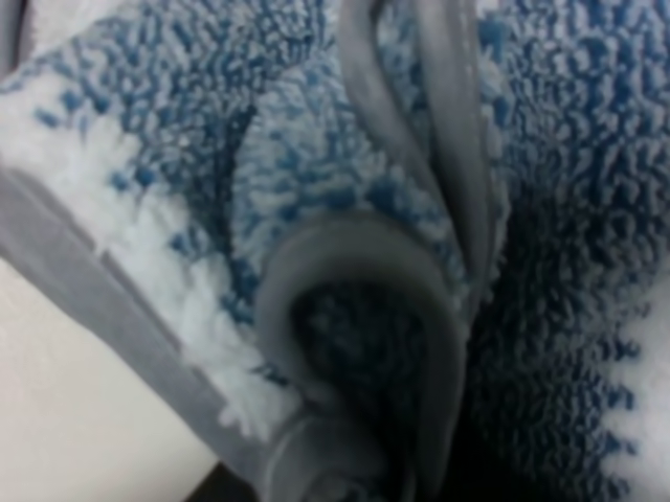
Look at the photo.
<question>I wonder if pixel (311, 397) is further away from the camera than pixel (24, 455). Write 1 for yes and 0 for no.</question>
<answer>0</answer>
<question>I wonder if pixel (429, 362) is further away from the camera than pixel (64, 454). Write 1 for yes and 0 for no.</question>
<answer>0</answer>
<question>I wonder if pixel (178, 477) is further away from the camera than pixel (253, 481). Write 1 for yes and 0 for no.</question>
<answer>1</answer>
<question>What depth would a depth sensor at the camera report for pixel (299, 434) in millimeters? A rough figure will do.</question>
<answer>81 mm from the camera.</answer>
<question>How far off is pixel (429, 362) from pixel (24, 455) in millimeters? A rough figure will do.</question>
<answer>Roughly 68 mm.</answer>
